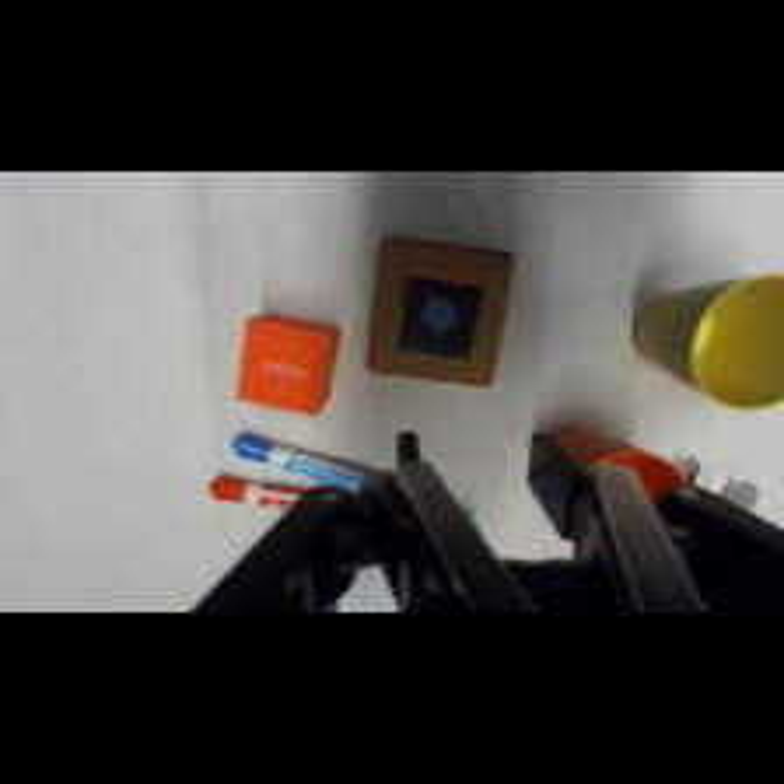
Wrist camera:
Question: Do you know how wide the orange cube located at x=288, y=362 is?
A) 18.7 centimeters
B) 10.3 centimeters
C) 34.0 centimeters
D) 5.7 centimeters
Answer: D

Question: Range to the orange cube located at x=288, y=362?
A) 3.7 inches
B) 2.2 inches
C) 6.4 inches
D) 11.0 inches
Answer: D

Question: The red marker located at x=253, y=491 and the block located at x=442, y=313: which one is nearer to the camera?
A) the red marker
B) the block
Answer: B

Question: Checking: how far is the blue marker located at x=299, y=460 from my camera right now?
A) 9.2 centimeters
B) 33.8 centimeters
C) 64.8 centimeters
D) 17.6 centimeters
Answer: B

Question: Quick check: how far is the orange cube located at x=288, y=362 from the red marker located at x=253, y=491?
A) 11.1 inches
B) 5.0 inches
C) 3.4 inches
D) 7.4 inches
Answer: B

